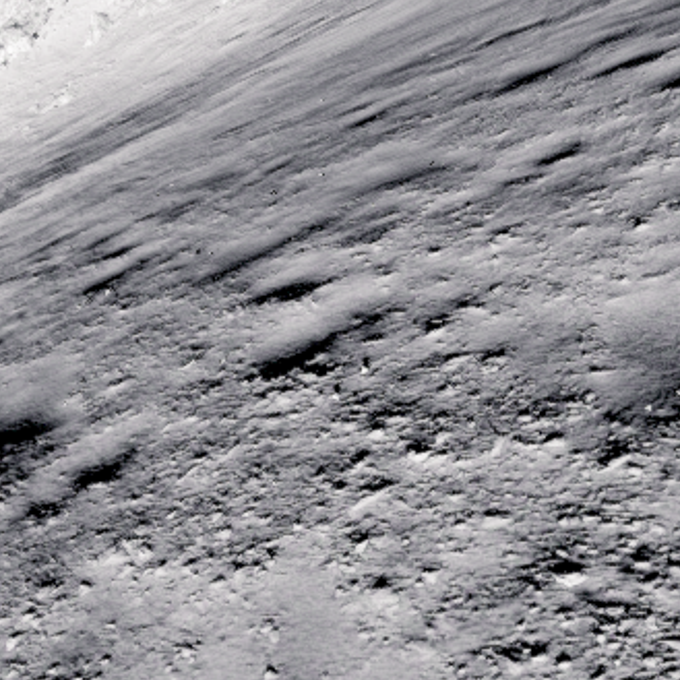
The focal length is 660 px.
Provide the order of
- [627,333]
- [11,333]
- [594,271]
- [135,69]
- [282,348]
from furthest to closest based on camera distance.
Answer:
[135,69] > [11,333] > [282,348] > [594,271] > [627,333]

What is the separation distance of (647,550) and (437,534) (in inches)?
27.2

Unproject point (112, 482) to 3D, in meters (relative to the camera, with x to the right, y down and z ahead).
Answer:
(-1.30, 0.82, 3.58)

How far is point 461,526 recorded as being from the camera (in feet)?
8.37

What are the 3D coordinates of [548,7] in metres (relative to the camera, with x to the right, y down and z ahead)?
(2.98, -4.86, 10.84)

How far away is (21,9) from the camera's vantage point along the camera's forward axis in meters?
57.3

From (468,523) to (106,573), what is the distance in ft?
5.47

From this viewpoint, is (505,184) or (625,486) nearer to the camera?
(625,486)

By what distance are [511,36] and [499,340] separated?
8.01 m

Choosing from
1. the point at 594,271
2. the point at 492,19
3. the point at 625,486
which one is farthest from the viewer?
the point at 492,19

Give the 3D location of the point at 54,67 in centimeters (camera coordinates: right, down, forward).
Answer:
(-2176, -2054, 4955)

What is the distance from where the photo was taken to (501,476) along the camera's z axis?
8.93 feet

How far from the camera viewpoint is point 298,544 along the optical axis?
2716mm

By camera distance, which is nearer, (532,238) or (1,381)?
(532,238)

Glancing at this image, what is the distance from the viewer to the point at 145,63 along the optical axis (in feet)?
139

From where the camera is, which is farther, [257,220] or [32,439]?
[257,220]

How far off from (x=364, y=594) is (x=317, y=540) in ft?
1.23

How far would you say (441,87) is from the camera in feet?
29.8

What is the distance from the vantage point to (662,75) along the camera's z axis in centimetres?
618

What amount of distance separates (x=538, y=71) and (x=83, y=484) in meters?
6.70

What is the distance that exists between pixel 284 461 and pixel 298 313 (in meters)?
1.63

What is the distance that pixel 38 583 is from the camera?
300 centimetres

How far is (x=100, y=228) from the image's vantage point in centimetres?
1003
